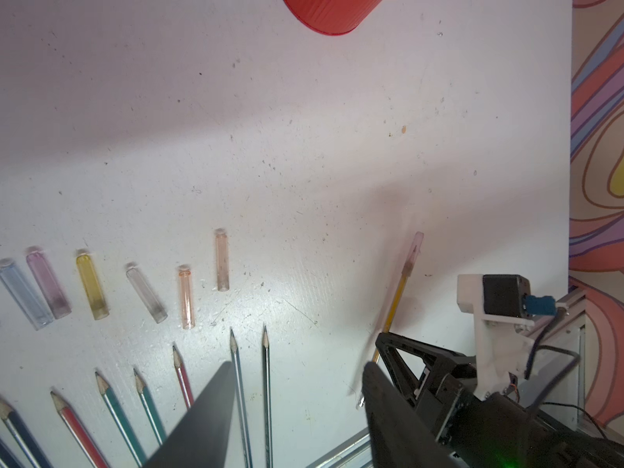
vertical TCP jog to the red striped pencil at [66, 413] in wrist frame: Down: 12.8 cm
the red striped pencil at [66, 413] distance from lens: 20.7 cm
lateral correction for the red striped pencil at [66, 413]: Left
